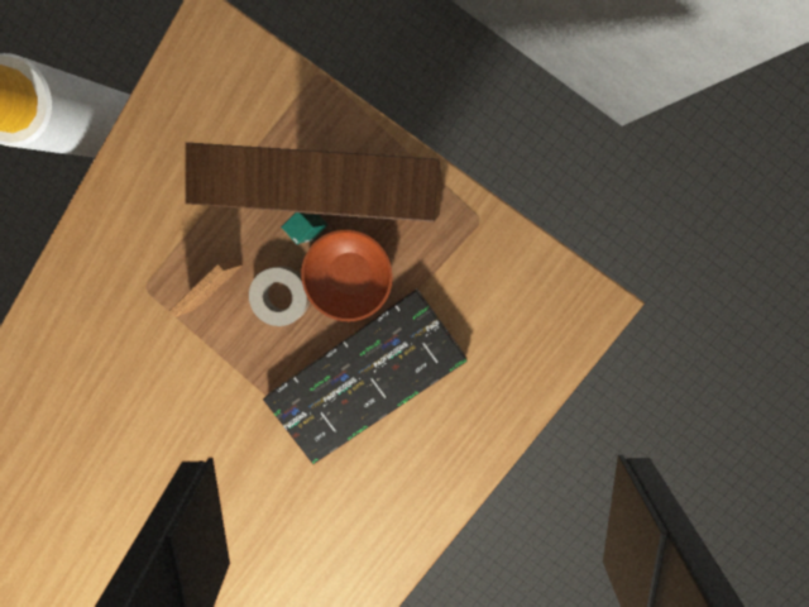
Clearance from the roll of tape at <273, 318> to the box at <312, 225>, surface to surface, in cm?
3.7 centimeters

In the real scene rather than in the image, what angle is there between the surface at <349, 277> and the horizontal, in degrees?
0 deg

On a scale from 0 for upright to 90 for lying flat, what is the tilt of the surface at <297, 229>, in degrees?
89 deg

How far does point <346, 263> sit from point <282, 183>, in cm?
26.6 centimeters

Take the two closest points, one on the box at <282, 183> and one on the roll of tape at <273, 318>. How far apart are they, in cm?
6.6 centimeters

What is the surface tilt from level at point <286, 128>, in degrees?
0 deg

